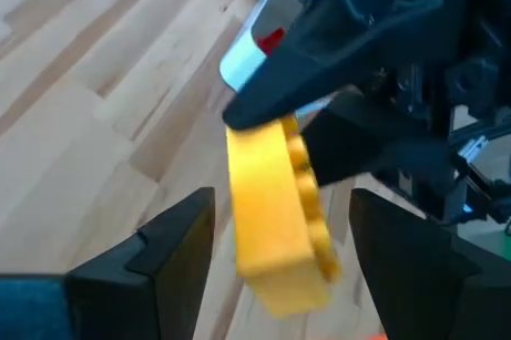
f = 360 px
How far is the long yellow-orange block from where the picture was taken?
Somewhere near 3.9 inches.
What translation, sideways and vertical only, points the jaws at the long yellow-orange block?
0.1 inches left and 0.3 inches down should do it.
